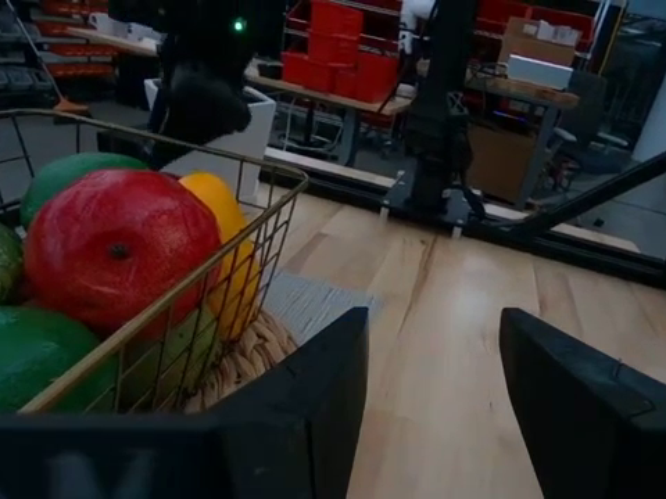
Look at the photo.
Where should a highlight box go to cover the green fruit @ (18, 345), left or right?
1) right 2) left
2) left
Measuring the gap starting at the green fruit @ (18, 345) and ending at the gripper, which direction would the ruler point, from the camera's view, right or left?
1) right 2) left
1) right
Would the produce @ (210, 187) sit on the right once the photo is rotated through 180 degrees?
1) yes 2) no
1) yes
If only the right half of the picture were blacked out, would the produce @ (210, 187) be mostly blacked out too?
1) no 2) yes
1) no
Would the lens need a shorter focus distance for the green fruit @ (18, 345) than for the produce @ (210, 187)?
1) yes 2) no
1) yes
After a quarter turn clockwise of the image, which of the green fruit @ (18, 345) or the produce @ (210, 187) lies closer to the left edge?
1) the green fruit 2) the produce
1) the green fruit
